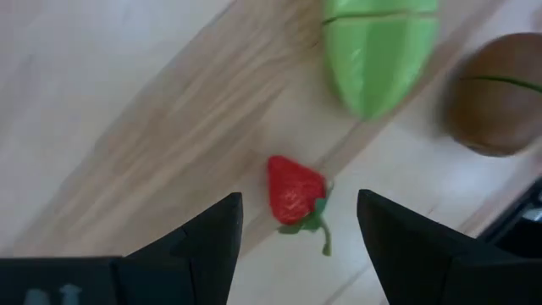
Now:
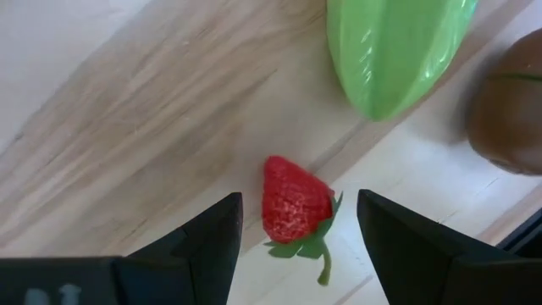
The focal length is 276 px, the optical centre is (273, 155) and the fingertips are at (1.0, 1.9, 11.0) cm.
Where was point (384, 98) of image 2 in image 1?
[373, 101]
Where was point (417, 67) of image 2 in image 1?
[396, 76]
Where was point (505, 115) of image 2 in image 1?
[473, 109]
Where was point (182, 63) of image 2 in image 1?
[217, 82]
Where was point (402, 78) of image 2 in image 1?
[385, 85]
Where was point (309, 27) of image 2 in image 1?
[311, 50]
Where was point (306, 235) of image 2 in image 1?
[306, 213]
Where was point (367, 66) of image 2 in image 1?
[359, 77]
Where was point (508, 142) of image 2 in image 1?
[479, 130]
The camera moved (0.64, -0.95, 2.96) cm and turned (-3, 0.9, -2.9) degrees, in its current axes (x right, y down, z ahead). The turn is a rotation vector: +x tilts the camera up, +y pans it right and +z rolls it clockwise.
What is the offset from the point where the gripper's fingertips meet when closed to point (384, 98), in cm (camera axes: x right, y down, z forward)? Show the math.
Same point in image 1: (373, 101)
Lens distortion: small
With the camera's turn undone = (373, 101) rotated by (3, -0.9, 2.9) degrees = (372, 91)
Shift in x = 372 - 384 = -12 px
Pixels from centre = 372 - 273 = 99 px
Depth = (focal length * move right - pixels from centre * move ahead) / shift = (276 * 0.64 - 99 * 2.96) / (-12) = (176.64 - 293.04) / (-12) = -116.4 / (-12) = 9.7 cm
Right of the camera = (x - centre x) * depth / focal length = (384 - 273) * 9.7 / 276 = 3.9 cm
Down from the camera = (y - centre y) * depth / focal length = (98 - 155) * 9.7 / 276 = -2.0 cm
From the fingertips = (right, down, depth) - fingertips = (3.9, -2.0, 9.7) - (1.0, 1.9, 11.0) = (2.9, -3.9, -1.3) cm
Is that point where the fingertips would close? no
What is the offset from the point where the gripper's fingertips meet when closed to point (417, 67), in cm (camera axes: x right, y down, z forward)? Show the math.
Same point in image 1: (396, 76)
Lens distortion: small
With the camera's turn undone = (396, 76) rotated by (3, -0.9, 2.9) degrees = (397, 67)
Shift in x = 397 - 417 = -20 px
Pixels from centre = 397 - 273 = 124 px
Depth = (focal length * move right - pixels from centre * move ahead) / shift = (276 * 0.64 - 124 * 2.96) / (-20) = (176.64 - 367.04) / (-20) = -190.4 / (-20) = 9.5 cm
Right of the camera = (x - centre x) * depth / focal length = (417 - 273) * 9.5 / 276 = 5.0 cm
Down from the camera = (y - centre y) * depth / focal length = (67 - 155) * 9.5 / 276 = -3.0 cm
From the fingertips = (right, down, depth) - fingertips = (5.0, -3.0, 9.5) - (1.0, 1.9, 11.0) = (4.0, -4.9, -1.5) cm
Is that point where the fingertips would close? no
